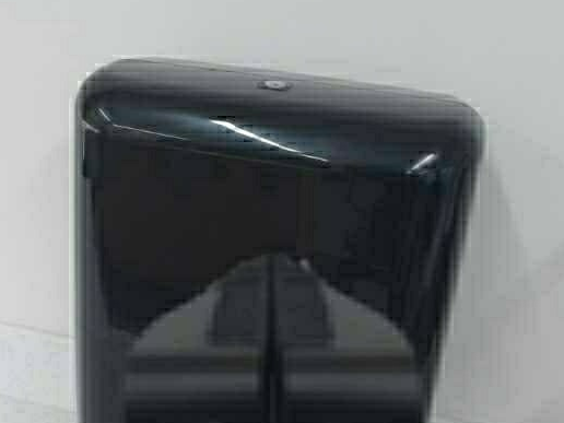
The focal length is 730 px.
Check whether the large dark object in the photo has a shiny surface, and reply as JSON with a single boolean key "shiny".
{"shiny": true}
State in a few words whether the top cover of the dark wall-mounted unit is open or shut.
It is shut.
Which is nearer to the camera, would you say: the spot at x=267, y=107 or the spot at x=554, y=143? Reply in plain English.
The spot at x=267, y=107 sits closer.
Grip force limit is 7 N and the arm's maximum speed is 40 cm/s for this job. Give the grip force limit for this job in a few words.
7 N
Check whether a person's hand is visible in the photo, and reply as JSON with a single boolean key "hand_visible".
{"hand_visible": false}
